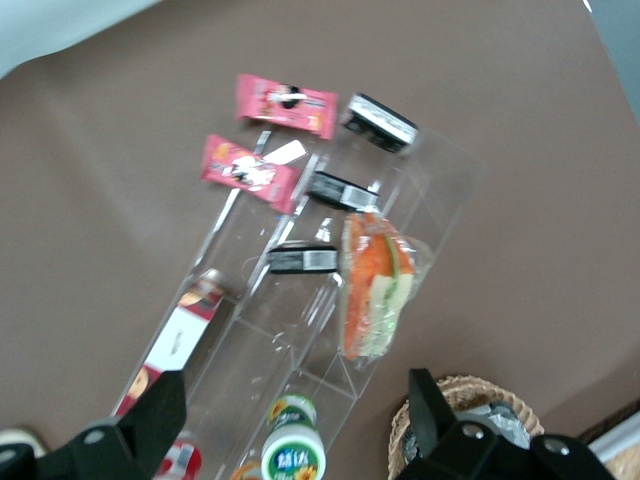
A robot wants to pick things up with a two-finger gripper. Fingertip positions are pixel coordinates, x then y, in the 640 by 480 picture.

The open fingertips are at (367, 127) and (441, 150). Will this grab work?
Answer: No

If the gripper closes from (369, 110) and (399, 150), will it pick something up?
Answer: No

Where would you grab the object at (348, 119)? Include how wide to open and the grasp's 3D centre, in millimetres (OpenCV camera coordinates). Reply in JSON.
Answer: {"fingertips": [[365, 153], [390, 100]], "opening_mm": 67, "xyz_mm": [61, -128, 436]}

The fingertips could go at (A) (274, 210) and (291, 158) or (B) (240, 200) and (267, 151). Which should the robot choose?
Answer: B

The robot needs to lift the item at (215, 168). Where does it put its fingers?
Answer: [[241, 198], [261, 150]]

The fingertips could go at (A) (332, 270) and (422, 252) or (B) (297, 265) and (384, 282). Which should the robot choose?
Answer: A

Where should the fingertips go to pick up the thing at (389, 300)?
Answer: [[333, 278], [422, 257]]

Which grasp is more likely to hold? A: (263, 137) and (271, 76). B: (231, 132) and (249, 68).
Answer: A

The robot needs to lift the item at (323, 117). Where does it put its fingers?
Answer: [[280, 144], [296, 78]]

